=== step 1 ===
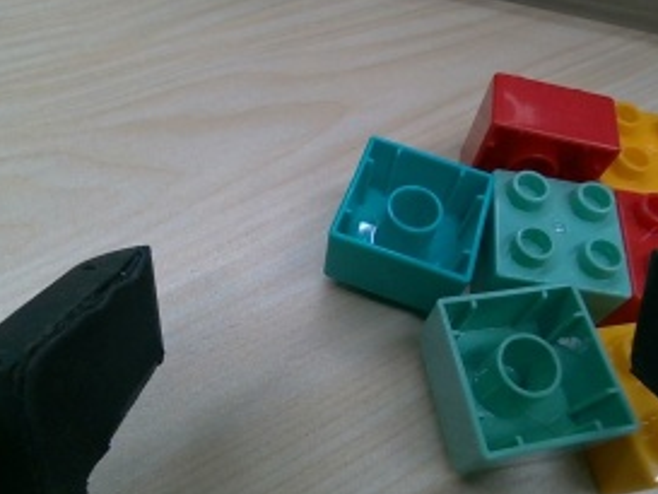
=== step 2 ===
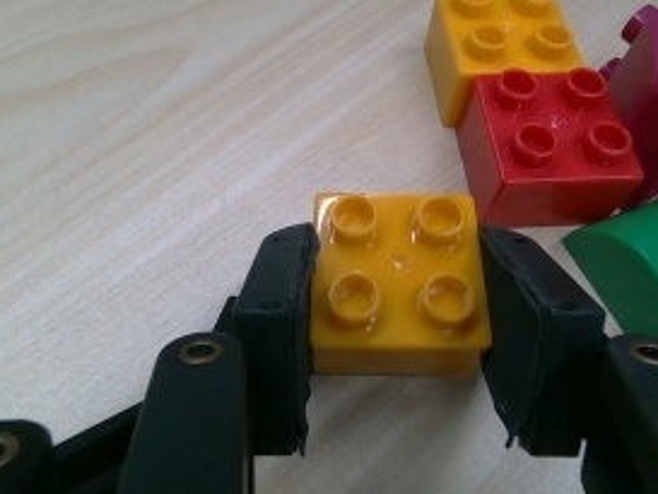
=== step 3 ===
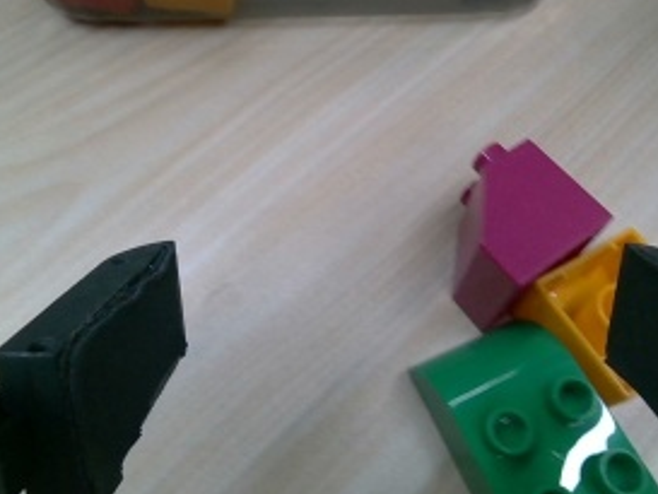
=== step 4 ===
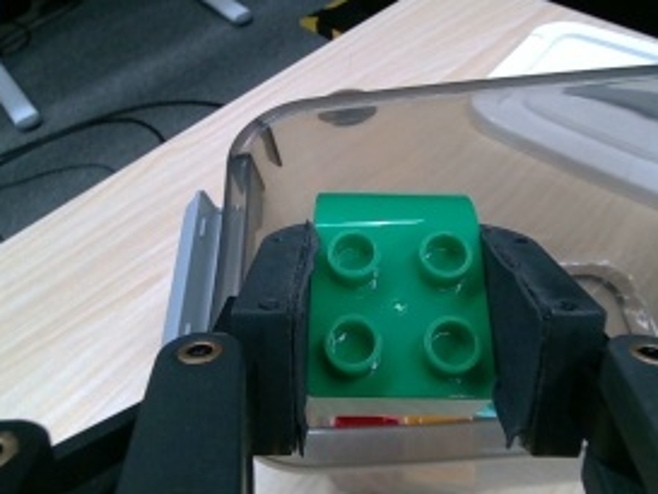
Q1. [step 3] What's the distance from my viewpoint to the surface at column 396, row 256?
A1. 15.3 centimetres.

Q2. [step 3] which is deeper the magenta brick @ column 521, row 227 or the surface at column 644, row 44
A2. The surface at column 644, row 44.

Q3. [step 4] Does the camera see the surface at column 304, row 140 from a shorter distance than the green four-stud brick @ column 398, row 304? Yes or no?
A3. No.

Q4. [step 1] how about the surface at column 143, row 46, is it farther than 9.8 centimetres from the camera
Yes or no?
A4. Yes.

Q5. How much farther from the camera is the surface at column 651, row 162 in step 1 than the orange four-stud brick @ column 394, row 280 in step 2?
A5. 4.3 centimetres.

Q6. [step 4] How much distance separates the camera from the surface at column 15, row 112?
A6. 153.8 centimetres.

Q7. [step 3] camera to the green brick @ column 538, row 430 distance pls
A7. 10.8 centimetres.

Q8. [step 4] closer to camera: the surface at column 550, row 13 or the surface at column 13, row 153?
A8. The surface at column 550, row 13.

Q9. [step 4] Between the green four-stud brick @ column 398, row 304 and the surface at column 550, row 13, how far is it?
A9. 51.6 centimetres.

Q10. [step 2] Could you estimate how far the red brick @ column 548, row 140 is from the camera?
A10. 11.0 centimetres.

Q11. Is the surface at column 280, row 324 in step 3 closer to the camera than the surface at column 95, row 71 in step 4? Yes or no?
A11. Yes.

